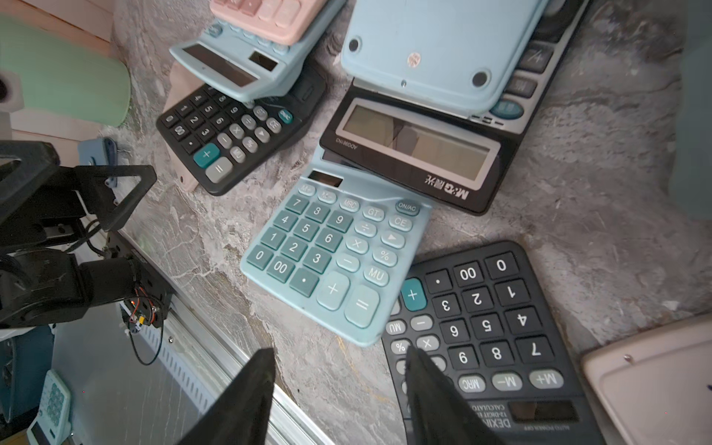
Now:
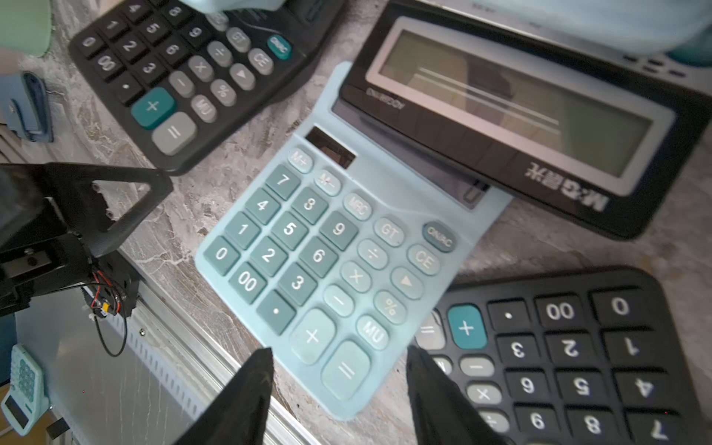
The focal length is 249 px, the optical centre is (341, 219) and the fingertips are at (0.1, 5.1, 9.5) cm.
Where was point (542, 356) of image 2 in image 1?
[461, 308]
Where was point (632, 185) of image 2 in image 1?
[480, 184]
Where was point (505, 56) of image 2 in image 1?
[411, 117]
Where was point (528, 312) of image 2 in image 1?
[450, 277]
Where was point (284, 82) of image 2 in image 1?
[288, 136]
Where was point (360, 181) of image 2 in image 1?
[348, 191]
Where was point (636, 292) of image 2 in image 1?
[509, 254]
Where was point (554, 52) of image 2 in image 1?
[437, 114]
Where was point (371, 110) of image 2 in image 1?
[340, 151]
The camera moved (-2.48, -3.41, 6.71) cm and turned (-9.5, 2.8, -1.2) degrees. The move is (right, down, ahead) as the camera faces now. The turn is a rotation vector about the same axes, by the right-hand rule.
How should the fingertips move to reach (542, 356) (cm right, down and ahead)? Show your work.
Same point in image 1: (461, 308)
Lens distortion: small
Without the rotation = (461, 308) rotated by (9.5, -2.8, 1.2) degrees = (440, 264)
Disparity in x = 440 − 542 = -102 px
Pixels from centre = 440 − 341 = 99 px
Depth = (focal length × move right − pixels from centre × move ahead) / disparity = (249 × (-2.48) − 99 × 6.71) / (-102) = (-617.52 − 664.29) / (-102) = -1281.81 / (-102) = 12.6 cm
Right of the camera ≈ 10.2 cm
Down from the camera ≈ 6.6 cm
From the fingertips = (right, down, depth) − fingertips = (10.2, 6.6, 12.6) − (0.1, 5.1, 9.5) = (10.1, 1.5, 3.1) cm
Is that point where the fingertips would close? no
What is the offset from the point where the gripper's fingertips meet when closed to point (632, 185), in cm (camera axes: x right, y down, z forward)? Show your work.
Same point in image 1: (480, 184)
Lens distortion: small
Without the rotation = (480, 184) rotated by (9.5, -2.8, 1.2) degrees = (470, 145)
Disparity in x = 470 − 632 = -162 px
Pixels from centre = 470 − 341 = 129 px
Depth = (focal length × move right − pixels from centre × move ahead) / disparity = (249 × (-2.48) − 129 × 6.71) / (-162) = (-617.52 − 865.59) / (-162) = -1483.11 / (-162) = 9.2 cm
Right of the camera ≈ 10.8 cm
Down from the camera ≈ -1.1 cm
From the fingertips = (right, down, depth) − fingertips = (10.8, -1.1, 9.2) − (0.1, 5.1, 9.5) = (10.7, -6.2, -0.3) cm
Is that point where the fingertips would close? no
